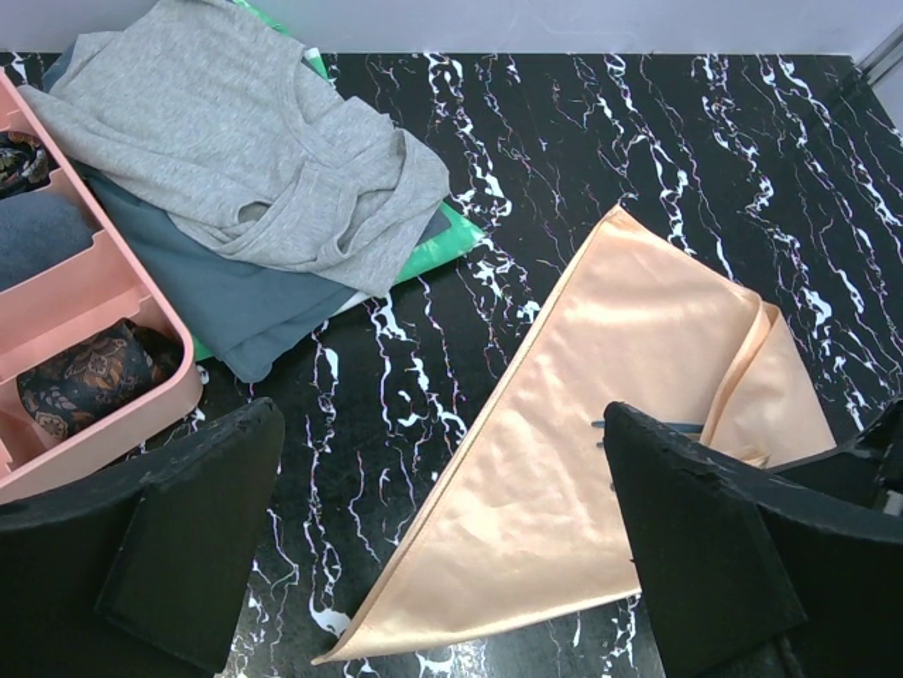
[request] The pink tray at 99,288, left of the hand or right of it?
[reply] left
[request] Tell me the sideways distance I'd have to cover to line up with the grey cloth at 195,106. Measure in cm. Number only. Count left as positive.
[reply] +21.1
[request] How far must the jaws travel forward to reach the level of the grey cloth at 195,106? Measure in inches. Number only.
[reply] 13.8
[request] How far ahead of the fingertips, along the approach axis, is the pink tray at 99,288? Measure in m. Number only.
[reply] 0.205
